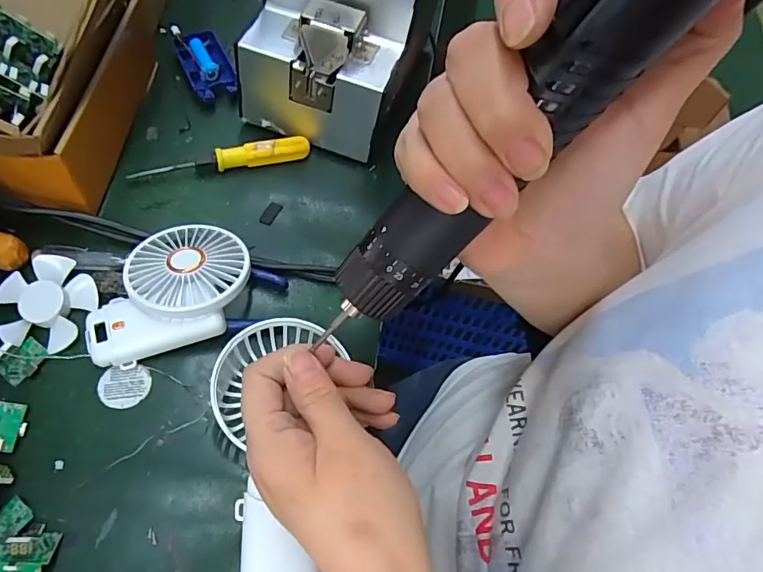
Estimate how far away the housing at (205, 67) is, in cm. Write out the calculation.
Edge pixels: (178, 30), (213, 104)
Actual size across the view: about 8.0 cm
Size in the image = sqrt((213 - 178)^2 + (104 - 30)^2) = 82 px
Focal length: about 500 px
Distance from the camera = focal length * actual size / size in the image = 500 * 8.0 / 82 = 48.8 cm
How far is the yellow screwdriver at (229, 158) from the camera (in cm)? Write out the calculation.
Edge pixels: (125, 176), (310, 145)
Actual size across the view: about 16.2 cm
Size in the image = sqrt((310 - 125)^2 + (176 - 145)^2) = 188 px
Distance from the camera = focal length * actual size / size in the image = 500 * 16.2 / 188 = 43.1 cm
